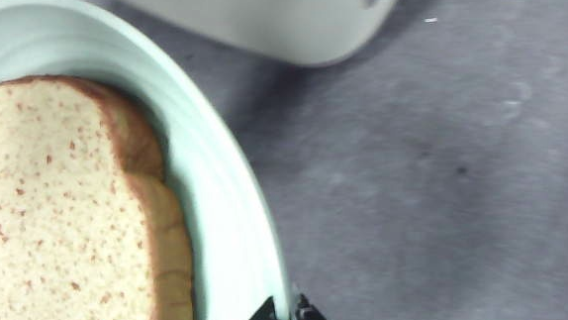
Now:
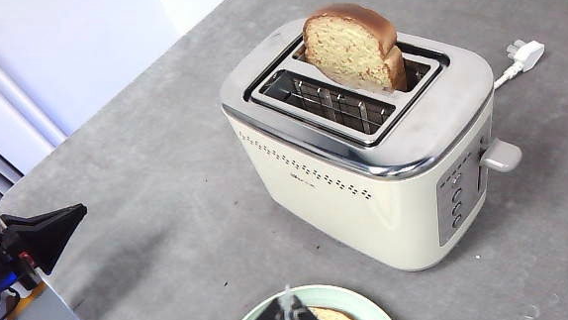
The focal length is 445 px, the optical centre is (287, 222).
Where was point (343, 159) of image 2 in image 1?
out of view
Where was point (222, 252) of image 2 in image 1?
hidden
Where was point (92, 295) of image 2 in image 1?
out of view
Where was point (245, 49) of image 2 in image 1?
out of view
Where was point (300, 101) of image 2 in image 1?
out of view
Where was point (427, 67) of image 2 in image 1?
out of view
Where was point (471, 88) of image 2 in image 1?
out of view
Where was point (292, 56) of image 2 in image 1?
out of view
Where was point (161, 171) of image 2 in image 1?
out of view
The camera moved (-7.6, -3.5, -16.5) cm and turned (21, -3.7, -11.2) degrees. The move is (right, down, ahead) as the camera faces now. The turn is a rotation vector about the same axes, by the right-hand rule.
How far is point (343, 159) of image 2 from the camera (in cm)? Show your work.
Same point in image 1: out of view, so can't triangulate
Depth by eye ≈ 36.9 cm
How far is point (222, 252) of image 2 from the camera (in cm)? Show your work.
Same point in image 1: hidden, so can't triangulate
Depth by eye ≈ 58.1 cm
